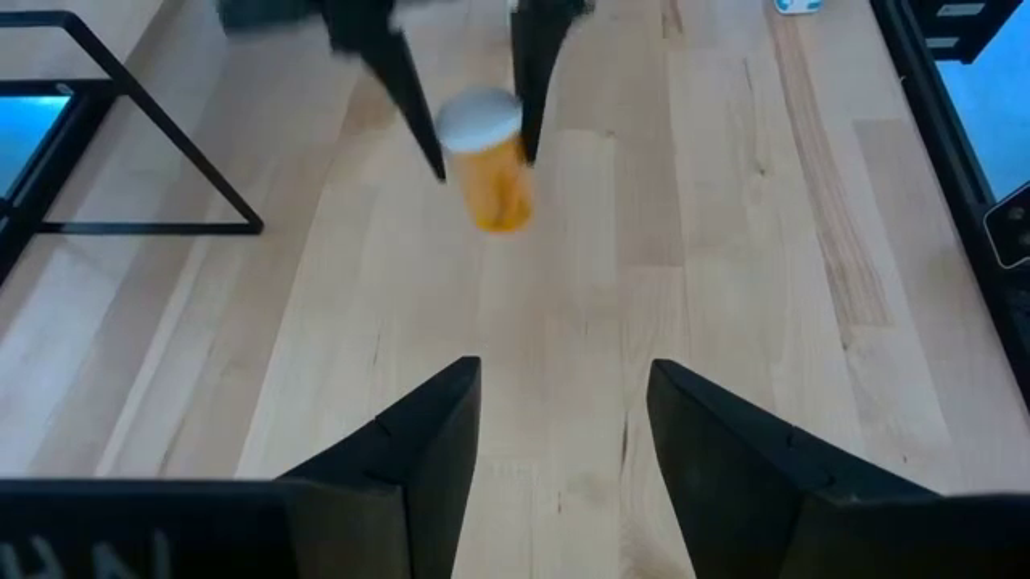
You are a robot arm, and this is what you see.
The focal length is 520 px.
Along the viewing direction, how far away is the small orange pill bottle seen at (490, 161)? -> The depth is 24.4 cm.
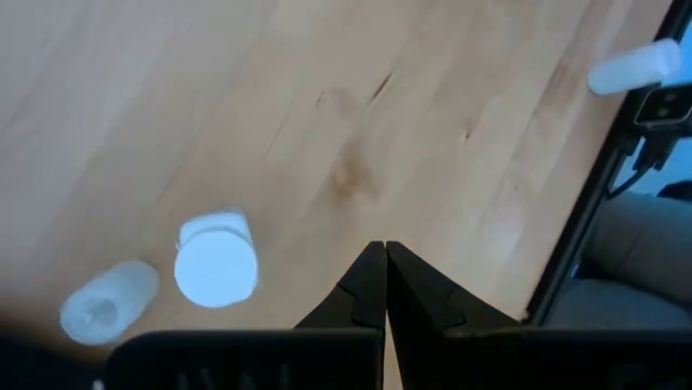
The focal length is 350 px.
Along the viewing direction, how far away is the white bottle seen at (215, 260)? -> The depth is 17.4 cm.
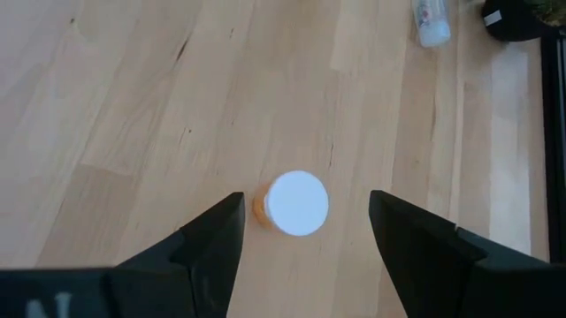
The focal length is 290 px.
Along the viewing direction, how far away is the white cap seen at (296, 203)? -> The depth is 20.0 cm.
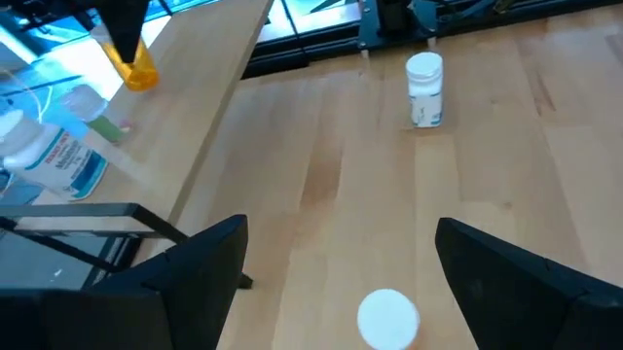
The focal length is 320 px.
Along the viewing direction, how far away is the orange medicine bottle seen at (139, 67)? -> The depth is 35.8 cm.
